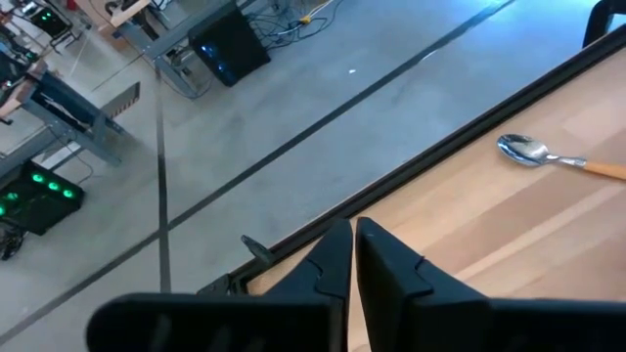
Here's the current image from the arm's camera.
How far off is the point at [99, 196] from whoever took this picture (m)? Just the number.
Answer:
2.688
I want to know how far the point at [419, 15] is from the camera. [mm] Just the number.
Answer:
2145
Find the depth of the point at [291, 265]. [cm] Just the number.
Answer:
47.8
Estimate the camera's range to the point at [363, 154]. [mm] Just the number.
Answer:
1657
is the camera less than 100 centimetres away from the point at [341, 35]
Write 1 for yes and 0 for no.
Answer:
0
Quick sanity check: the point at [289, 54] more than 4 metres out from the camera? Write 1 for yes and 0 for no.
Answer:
0
